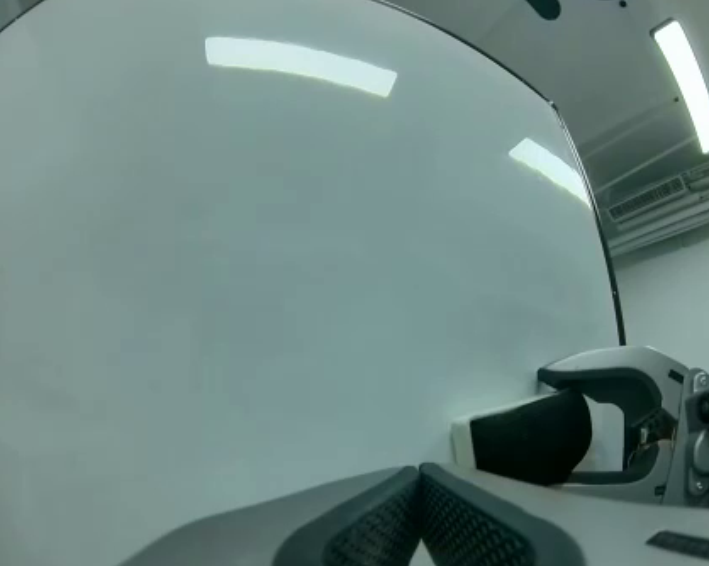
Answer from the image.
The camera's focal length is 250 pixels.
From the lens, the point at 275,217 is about 15 cm away.
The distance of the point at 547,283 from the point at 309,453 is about 24 cm.
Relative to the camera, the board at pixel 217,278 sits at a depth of 13 cm.
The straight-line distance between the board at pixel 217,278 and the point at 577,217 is 40 cm.
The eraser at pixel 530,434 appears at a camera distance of 11 cm.
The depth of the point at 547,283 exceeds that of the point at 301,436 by 9 cm.
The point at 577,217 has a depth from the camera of 27 cm.
